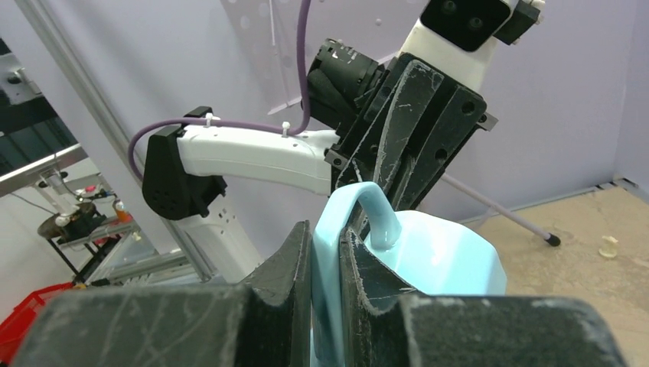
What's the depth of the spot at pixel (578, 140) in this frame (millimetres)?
727 millimetres
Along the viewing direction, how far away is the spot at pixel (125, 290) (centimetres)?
3.4 centimetres
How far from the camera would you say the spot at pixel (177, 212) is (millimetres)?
409 millimetres
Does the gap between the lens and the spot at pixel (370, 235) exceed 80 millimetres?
yes
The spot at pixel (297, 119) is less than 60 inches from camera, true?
yes
